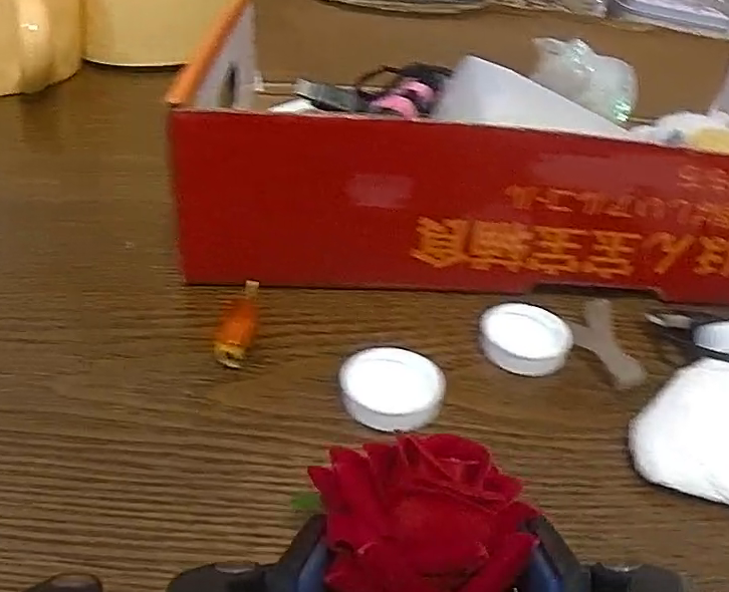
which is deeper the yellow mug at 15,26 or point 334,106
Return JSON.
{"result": "yellow mug at 15,26"}
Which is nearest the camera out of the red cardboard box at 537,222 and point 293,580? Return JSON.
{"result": "point 293,580"}
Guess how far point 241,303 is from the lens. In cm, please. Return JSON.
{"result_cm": 25.1}
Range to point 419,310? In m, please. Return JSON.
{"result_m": 0.272}
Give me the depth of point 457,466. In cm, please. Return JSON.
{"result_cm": 14.1}
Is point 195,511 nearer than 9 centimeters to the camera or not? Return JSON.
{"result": false}
